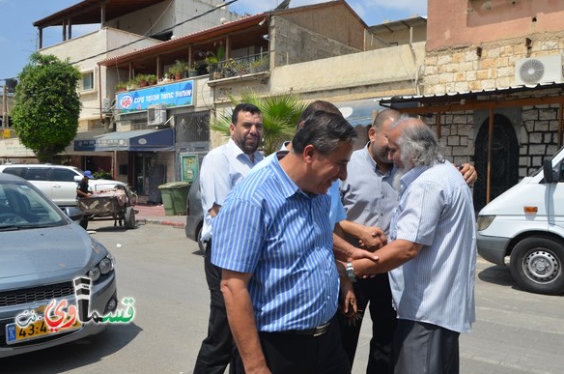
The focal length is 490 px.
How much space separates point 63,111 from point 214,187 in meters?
20.9

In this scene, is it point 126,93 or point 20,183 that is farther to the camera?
point 126,93

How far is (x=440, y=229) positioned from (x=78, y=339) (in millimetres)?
3379

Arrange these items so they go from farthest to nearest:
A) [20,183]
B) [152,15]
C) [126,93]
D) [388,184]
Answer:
[152,15], [126,93], [20,183], [388,184]

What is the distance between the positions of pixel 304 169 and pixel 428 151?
874 millimetres

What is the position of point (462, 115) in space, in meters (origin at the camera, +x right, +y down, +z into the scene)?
(4.23, -1.68, 11.62)

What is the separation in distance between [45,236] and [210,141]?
14.8 meters

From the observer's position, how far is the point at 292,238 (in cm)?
198

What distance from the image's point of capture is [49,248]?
4.26 meters

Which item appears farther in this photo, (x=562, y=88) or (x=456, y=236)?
(x=562, y=88)

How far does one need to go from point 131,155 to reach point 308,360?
22.5 metres

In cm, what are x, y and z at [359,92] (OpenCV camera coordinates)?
(221, -269, 1399)

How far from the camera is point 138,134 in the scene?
2018 cm

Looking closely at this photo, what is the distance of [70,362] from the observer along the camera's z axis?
13.5ft

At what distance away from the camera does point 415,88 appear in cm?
1280

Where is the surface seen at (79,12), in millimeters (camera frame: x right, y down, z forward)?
(-11186, -9663, 26979)

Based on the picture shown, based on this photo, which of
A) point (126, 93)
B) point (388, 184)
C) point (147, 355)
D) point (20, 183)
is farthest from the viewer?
point (126, 93)

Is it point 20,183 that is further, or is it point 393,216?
point 20,183

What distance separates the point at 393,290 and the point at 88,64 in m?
26.7

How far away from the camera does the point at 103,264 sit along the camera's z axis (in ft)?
14.6

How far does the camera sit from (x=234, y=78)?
1769 centimetres

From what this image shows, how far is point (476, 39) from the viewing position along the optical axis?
37.9 ft

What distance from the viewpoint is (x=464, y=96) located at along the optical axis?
9.81m
